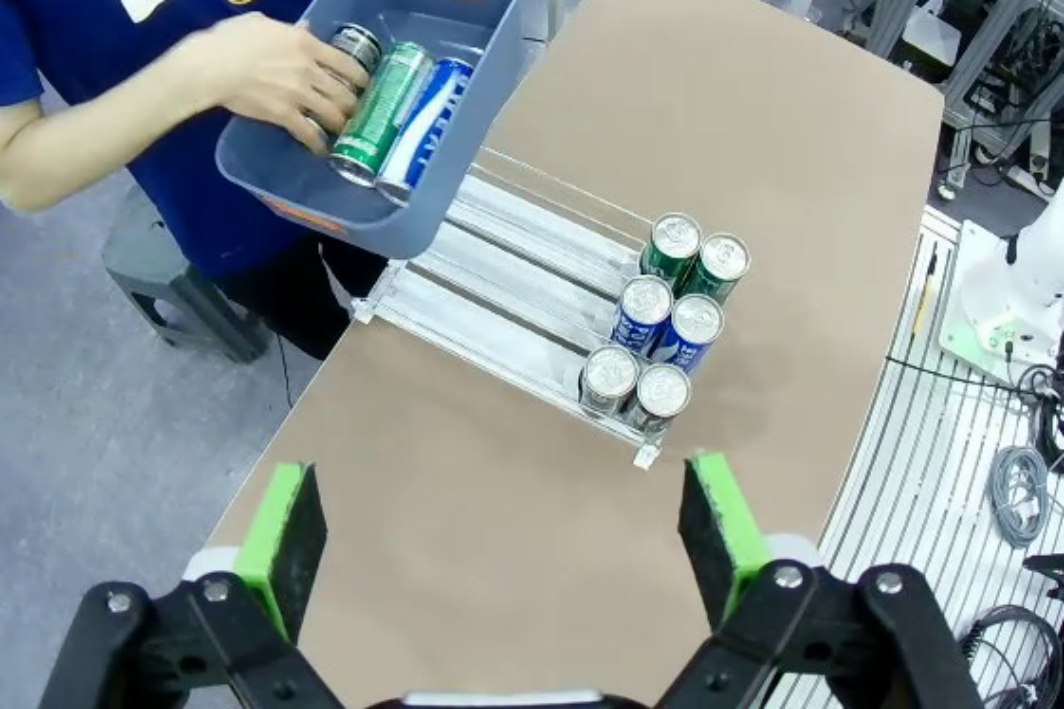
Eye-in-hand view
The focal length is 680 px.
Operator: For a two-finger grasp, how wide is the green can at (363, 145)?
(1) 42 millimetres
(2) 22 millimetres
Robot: 1
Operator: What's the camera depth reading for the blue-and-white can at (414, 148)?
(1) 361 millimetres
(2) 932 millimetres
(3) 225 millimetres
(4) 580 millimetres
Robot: 4
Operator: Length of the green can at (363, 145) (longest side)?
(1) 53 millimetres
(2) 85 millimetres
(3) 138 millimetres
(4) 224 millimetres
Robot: 3
